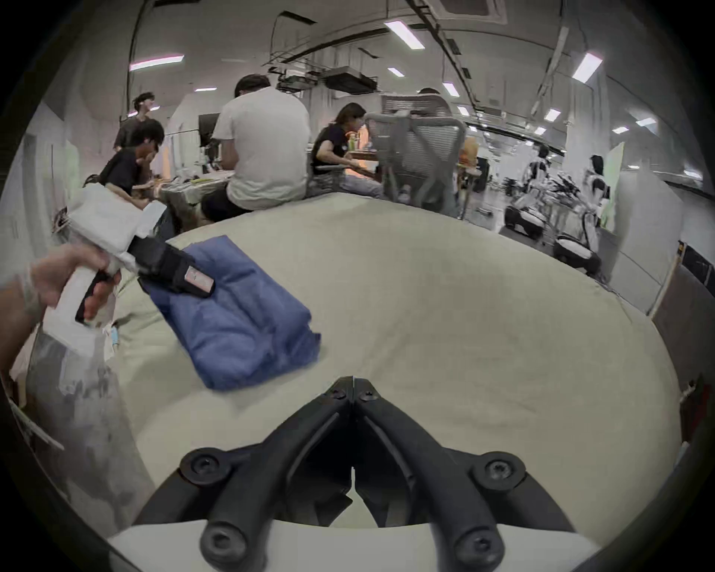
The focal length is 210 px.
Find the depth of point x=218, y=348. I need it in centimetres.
Around 19.5 centimetres.

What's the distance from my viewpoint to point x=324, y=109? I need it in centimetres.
556.2 centimetres or so.

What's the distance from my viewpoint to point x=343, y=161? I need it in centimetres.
Approximately 135.9 centimetres.

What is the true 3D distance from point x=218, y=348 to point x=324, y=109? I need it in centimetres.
~820.1 centimetres

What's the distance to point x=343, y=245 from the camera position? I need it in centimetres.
Roughly 53.8 centimetres from the viewpoint.

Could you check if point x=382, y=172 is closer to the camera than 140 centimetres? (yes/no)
Yes.

